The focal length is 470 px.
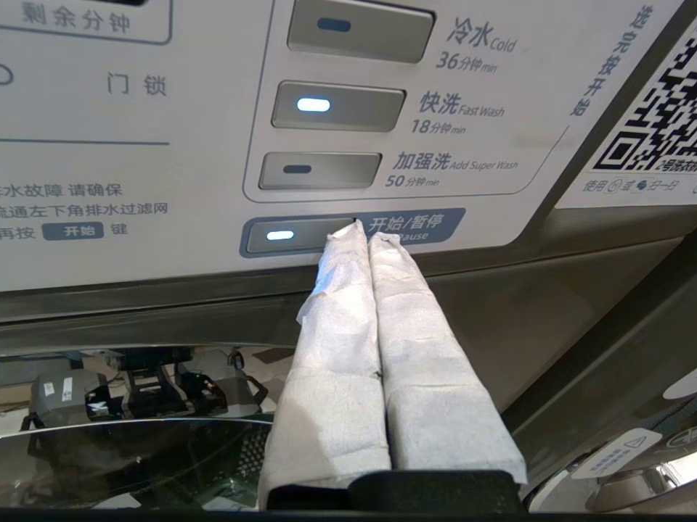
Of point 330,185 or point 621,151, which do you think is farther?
point 621,151

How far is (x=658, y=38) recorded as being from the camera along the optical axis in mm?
119

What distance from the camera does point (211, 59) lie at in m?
0.08

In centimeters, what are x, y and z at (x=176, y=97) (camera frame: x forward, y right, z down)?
(8.1, -3.1, -2.9)

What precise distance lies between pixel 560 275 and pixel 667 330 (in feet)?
0.57

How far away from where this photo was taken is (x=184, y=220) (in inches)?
3.95

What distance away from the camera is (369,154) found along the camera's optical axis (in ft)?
0.35

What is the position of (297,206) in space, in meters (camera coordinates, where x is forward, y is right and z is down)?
(0.111, -0.012, -0.013)

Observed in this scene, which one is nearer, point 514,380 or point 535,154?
point 535,154

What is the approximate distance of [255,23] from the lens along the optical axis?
0.257ft

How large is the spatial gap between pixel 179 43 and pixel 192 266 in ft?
0.17

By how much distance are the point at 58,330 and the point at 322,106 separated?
0.08 metres

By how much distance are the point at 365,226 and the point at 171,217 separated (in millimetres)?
49

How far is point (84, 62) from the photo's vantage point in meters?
0.07

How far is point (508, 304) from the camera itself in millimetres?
203

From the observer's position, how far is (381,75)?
0.311 ft

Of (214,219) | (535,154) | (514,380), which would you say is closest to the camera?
(214,219)

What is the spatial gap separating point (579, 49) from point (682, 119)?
73 millimetres

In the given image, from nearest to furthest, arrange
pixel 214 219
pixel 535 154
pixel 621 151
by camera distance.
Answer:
pixel 214 219 → pixel 535 154 → pixel 621 151

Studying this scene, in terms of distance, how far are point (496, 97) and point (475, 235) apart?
49 millimetres

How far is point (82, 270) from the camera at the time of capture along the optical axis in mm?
99

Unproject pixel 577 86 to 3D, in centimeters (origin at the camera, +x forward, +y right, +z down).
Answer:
(11.9, 5.6, -4.3)

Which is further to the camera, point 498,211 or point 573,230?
point 573,230
